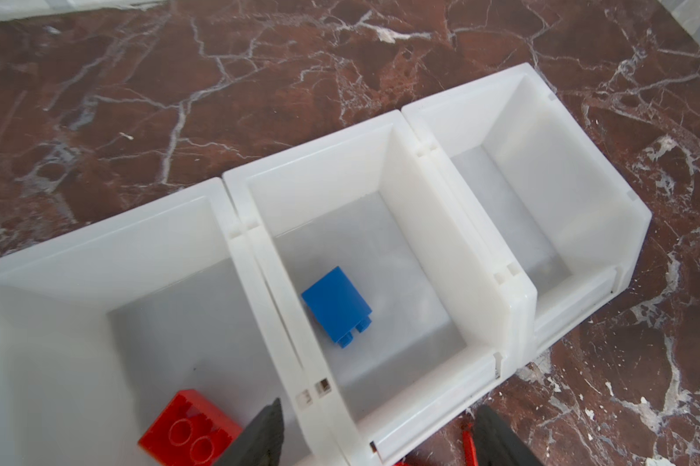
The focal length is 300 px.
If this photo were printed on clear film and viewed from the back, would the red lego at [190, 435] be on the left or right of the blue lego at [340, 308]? right
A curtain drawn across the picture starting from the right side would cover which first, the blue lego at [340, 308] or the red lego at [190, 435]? the blue lego
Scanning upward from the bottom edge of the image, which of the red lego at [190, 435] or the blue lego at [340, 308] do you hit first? the red lego
